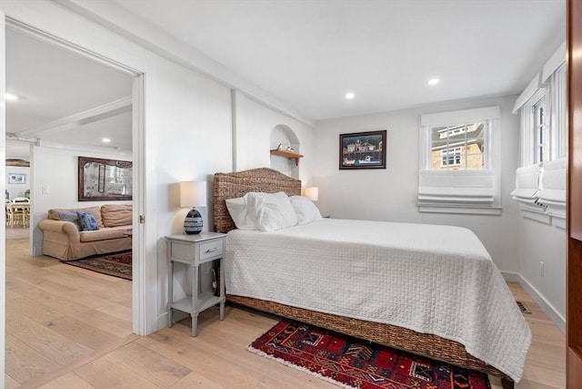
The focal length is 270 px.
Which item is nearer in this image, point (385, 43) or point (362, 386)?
point (362, 386)

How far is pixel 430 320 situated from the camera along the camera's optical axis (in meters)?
1.76

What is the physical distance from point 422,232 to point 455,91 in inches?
81.8

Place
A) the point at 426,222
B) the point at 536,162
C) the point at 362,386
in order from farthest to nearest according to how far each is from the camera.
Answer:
the point at 426,222
the point at 536,162
the point at 362,386

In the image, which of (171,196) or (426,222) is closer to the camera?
(171,196)

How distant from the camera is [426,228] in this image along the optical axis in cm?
279

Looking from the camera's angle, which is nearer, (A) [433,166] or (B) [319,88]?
(B) [319,88]

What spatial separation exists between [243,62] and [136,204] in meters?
1.68

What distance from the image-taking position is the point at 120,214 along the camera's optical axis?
223 inches

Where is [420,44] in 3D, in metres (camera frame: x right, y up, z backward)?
(1.12, 1.29, -2.32)

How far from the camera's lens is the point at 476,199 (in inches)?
143

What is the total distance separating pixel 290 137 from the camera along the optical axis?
452 cm

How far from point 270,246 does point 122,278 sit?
2501mm

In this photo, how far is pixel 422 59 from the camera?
2602mm

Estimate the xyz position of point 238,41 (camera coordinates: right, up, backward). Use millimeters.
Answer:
(-449, 1313, -2316)

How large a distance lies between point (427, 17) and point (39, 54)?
3181mm

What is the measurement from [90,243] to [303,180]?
386 cm

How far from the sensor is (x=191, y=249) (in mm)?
2164

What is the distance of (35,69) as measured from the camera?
2594mm

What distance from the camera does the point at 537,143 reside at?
3070mm

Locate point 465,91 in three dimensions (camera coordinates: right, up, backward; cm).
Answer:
(221, 131, -342)

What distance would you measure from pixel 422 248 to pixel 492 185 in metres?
2.51

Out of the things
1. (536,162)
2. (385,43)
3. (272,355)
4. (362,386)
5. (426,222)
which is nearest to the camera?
(362,386)
